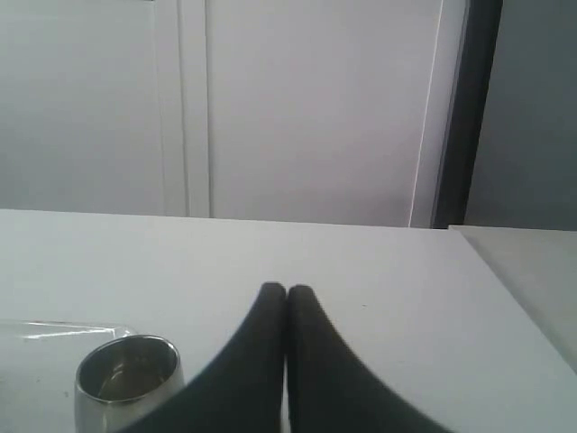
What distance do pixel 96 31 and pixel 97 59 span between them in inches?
2.12

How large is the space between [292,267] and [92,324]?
263 millimetres

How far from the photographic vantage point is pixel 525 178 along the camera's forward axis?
900mm

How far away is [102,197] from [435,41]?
2.473ft

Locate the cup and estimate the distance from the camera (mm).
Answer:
(127, 380), 333 mm

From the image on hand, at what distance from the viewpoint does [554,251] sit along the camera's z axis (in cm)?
68.7

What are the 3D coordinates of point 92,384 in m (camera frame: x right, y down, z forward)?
(-0.133, 0.128, 0.306)

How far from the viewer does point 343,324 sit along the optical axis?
1.663 feet

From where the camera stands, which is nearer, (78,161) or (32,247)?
(32,247)

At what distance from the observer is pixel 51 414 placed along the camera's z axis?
0.376 metres

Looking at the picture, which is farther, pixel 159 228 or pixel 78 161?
pixel 78 161

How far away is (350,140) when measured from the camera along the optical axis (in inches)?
35.73

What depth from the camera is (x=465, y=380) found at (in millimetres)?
427

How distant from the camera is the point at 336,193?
944 mm

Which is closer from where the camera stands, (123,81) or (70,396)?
(70,396)

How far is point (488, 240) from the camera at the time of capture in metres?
0.729

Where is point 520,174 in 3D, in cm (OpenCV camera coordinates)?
(46.7, -4.4, 89.8)

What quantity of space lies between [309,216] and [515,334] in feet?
1.729
